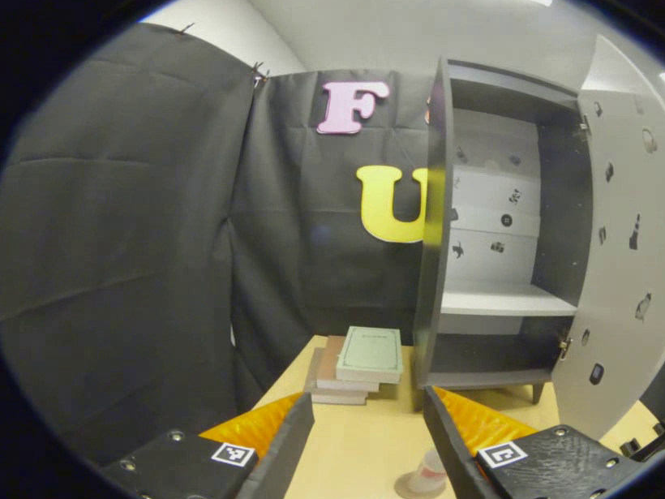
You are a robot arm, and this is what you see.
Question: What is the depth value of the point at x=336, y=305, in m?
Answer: around 0.977 m

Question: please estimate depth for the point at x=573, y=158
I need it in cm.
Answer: around 41.1 cm

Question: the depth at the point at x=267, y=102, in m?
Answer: around 0.988 m

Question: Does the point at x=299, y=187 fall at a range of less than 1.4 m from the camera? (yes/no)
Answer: yes

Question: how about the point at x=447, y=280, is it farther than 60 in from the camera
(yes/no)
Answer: no

